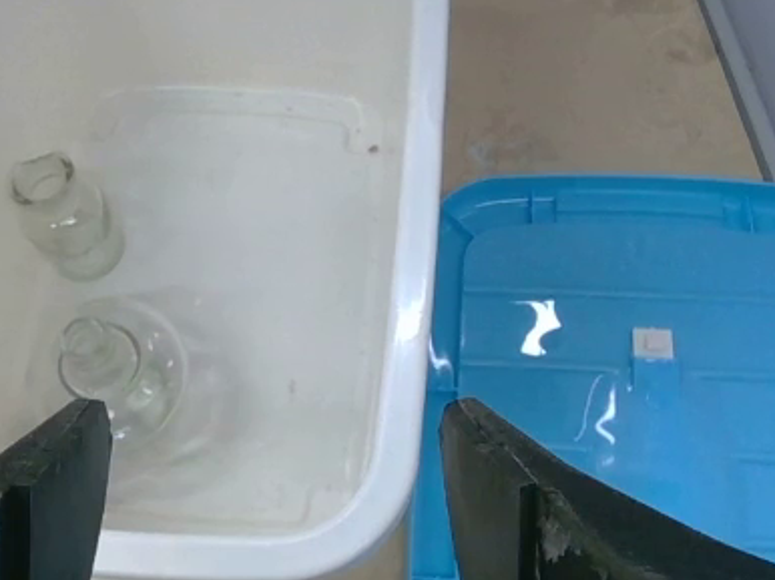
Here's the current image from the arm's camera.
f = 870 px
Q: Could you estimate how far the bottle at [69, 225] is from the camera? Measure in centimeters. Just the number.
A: 44.2
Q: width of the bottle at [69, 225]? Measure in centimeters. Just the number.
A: 4.5
